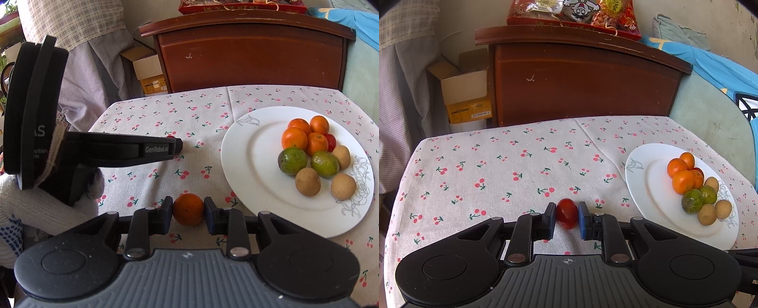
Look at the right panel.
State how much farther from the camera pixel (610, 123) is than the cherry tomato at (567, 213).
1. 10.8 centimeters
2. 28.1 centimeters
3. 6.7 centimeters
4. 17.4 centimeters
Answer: 4. 17.4 centimeters
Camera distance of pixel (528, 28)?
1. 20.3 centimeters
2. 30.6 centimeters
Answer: 1. 20.3 centimeters
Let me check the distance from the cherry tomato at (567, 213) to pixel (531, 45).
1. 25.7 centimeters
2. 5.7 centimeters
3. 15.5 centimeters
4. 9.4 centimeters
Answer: 1. 25.7 centimeters
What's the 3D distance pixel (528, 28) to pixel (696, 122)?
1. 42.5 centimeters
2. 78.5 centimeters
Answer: 1. 42.5 centimeters
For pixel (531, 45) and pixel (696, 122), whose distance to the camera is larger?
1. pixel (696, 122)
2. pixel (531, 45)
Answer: 1. pixel (696, 122)
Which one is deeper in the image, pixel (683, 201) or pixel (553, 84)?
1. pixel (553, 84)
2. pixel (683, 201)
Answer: 1. pixel (553, 84)
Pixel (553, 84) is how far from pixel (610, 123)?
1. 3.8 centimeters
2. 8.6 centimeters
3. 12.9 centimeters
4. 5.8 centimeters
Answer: 3. 12.9 centimeters
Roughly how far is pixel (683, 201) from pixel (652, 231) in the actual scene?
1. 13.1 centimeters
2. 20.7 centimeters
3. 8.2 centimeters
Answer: 1. 13.1 centimeters
